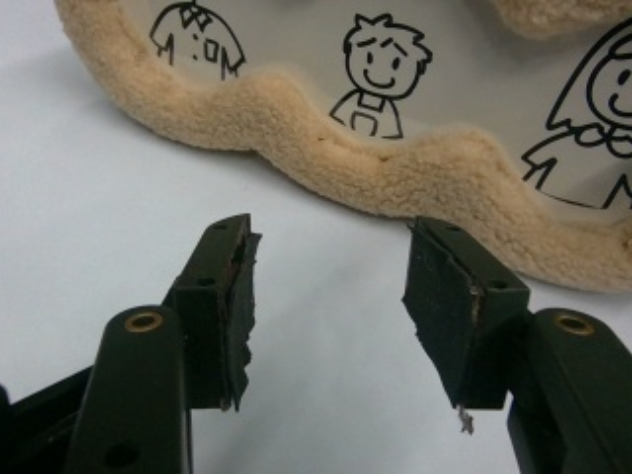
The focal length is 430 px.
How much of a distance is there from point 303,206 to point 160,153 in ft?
0.25

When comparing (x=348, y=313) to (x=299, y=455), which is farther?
(x=348, y=313)

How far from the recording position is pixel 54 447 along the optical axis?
0.06m

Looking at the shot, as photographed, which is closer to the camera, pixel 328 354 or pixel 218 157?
pixel 328 354

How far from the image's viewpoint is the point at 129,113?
8.40 inches

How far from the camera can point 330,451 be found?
14.0 centimetres

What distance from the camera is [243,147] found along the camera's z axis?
0.670 ft

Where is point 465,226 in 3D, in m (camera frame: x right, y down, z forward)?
(0.060, -0.004, 0.176)

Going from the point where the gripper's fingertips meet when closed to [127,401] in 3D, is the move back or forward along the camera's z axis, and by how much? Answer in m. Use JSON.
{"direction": "back", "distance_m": 0.056}

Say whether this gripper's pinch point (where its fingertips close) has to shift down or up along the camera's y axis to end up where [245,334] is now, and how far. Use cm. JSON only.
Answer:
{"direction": "down", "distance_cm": 1.9}

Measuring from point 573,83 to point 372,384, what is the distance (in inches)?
4.96

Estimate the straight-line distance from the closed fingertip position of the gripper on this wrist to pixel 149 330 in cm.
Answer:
5.5

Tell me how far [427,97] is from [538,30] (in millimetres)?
46

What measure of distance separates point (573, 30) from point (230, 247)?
5.00 inches

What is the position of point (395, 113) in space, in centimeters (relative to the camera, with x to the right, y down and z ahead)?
(3.4, -5.2, 18.4)

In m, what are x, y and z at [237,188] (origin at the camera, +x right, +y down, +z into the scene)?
(-0.037, -0.023, 0.201)

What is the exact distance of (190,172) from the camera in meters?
0.20

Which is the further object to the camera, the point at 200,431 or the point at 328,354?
the point at 328,354

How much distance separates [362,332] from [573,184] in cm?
9.8

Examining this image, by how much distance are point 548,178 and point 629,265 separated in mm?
42

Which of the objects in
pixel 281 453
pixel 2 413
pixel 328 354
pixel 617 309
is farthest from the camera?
pixel 617 309

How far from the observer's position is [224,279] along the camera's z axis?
79mm

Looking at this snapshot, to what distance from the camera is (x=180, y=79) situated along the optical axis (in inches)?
8.18

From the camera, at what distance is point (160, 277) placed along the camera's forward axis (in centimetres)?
17.0

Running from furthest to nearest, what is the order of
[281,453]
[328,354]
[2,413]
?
1. [328,354]
2. [281,453]
3. [2,413]

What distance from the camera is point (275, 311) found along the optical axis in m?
0.17

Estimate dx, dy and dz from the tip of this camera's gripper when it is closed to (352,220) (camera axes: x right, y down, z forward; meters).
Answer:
(0.013, -0.010, 0.084)
